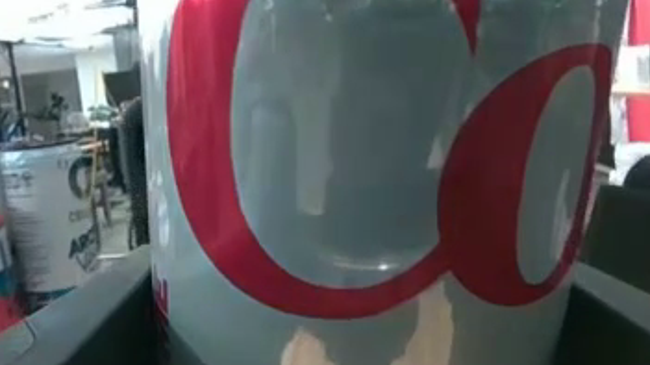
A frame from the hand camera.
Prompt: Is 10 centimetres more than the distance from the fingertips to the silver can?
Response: yep

